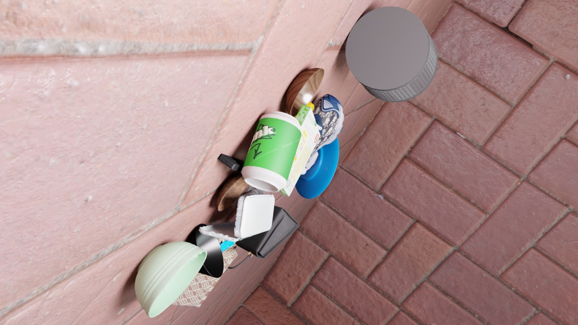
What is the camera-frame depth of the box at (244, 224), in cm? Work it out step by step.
Edges: (199, 231), (274, 206)
True size across the line of sight ≈ 18.3 cm
Size in the image = sqrt((274 - 199)^2 + (231 - 206)^2) = 79 px
Focal length ≈ 410 px
Depth = focal length * true size / size in the image = 410 * 18.3 / 79 = 95.0 cm
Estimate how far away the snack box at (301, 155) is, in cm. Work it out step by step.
Edges: (308, 103), (289, 195)
True size across the line of sight ≈ 20.7 cm
Size in the image = sqrt((308 - 289)^2 + (195 - 103)^2) = 94 px
Depth = focal length * true size / size in the image = 410 * 20.7 / 94 = 90.3 cm
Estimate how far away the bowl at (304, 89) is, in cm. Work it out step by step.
Edges: (316, 67), (292, 115)
True size across the line of sight ≈ 11.2 cm
Size in the image = sqrt((316 - 292)^2 + (115 - 67)^2) = 54 px
Depth = focal length * true size / size in the image = 410 * 11.2 / 54 = 85.0 cm
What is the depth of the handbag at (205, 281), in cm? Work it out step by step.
Edges: (234, 247), (185, 306)
True size across the line of sight ≈ 19.0 cm
Size in the image = sqrt((234 - 185)^2 + (306 - 247)^2) = 77 px
Depth = focal length * true size / size in the image = 410 * 19.0 / 77 = 101.2 cm
